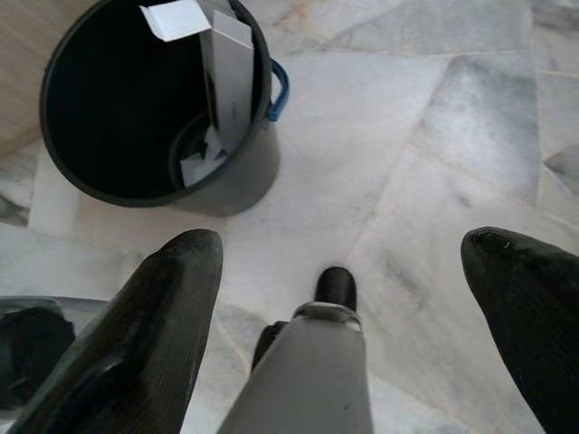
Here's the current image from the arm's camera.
Q: For this image, determine the depth of pixel (539,17). Answer in m. A rough figure will do.
A: 0.66 m
Q: What's the distance from my viewpoint to pixel (553,224)? Answer in m. A rough figure will do.
A: 0.62 m
Q: Looking at this photo, what's the depth of pixel (462,171)? Answer in m. A rough figure will do.
A: 0.65 m
Q: Check whether the distance from the camera to pixel (243,78) exceeds 0.2 m.
A: yes
Q: Which is farther out, pixel (28,235) or pixel (556,294)?
A: pixel (28,235)
Q: Say the depth of pixel (42,224). Answer in m. A rough figure will do.
A: 0.76 m
Q: How far is pixel (556,294) from pixel (462,171)? Answer in m. A rough figure will do.
A: 0.65 m
